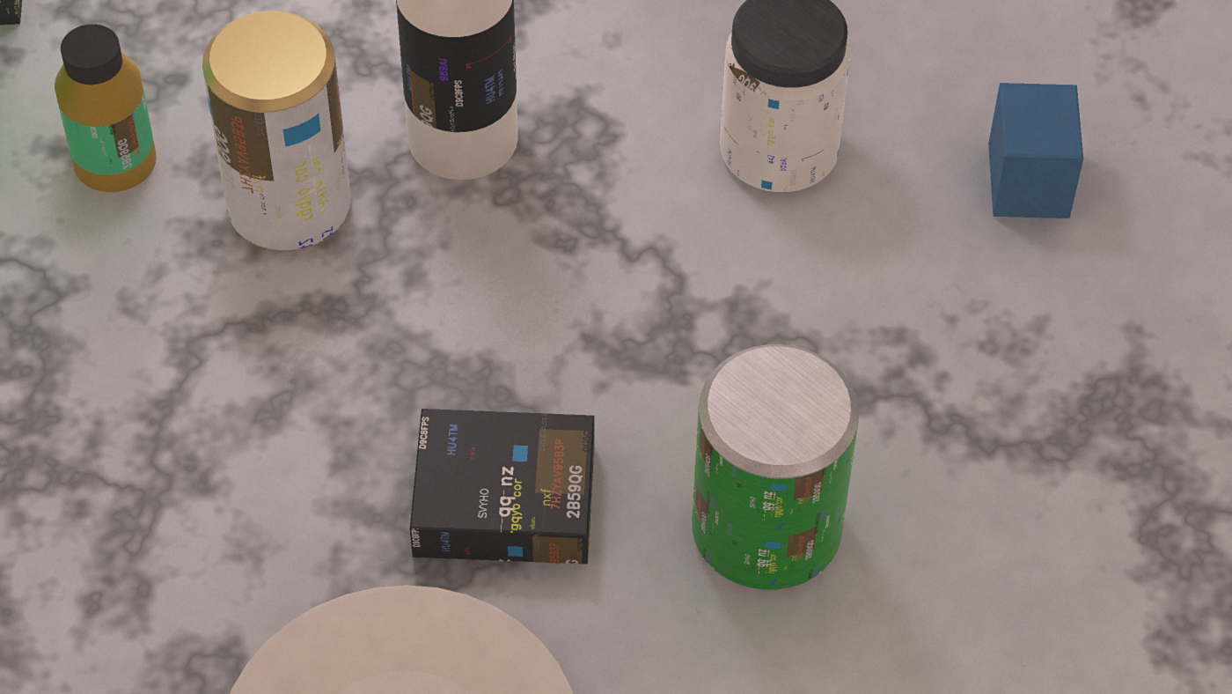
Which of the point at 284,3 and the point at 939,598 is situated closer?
the point at 939,598

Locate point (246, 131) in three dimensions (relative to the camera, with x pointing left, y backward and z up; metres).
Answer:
(0.184, -1.378, 0.107)

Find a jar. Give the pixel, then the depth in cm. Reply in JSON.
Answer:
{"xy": [784, 92], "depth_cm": 141.7}

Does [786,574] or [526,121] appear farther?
[526,121]

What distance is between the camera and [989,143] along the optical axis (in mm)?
1500

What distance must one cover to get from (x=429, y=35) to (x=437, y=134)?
0.078 meters

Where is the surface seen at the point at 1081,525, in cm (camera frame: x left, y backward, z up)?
(-23.0, -136.8, -8.8)

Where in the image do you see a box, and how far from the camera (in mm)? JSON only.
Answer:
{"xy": [502, 486], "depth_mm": 1344}

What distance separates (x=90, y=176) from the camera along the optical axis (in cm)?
147.5

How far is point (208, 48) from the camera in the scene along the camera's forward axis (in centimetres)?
138.3

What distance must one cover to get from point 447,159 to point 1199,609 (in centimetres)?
45.6

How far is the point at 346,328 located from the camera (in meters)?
1.432

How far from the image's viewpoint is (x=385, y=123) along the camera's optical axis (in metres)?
1.511

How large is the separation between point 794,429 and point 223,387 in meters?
0.317

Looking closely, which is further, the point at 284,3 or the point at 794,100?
the point at 284,3

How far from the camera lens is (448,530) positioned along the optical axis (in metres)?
1.331

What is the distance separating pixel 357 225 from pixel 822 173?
24.9 cm

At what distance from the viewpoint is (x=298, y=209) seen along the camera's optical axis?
56.25 inches

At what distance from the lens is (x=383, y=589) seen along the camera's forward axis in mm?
1318
